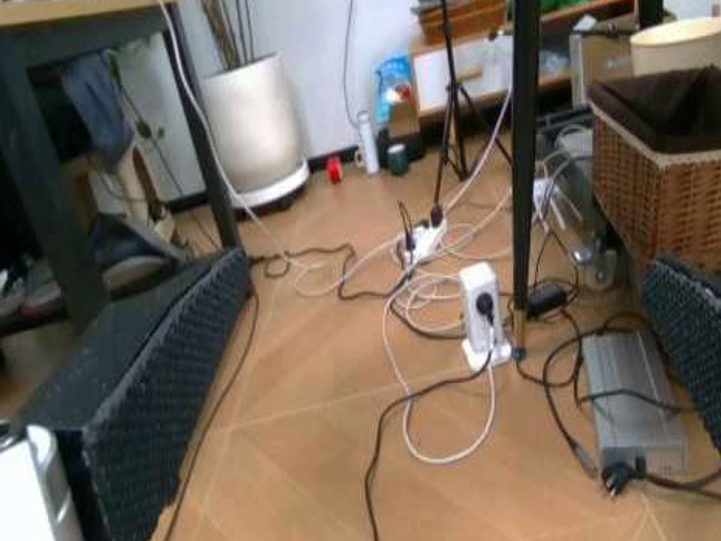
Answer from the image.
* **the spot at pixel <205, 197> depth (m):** 2.75
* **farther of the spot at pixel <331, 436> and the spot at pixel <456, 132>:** spot at pixel <456, 132>
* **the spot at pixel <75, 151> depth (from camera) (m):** 1.80
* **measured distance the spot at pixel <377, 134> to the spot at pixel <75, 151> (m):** 1.29
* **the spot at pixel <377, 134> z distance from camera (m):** 2.51
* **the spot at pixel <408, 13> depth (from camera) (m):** 2.40
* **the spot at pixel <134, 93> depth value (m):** 2.61
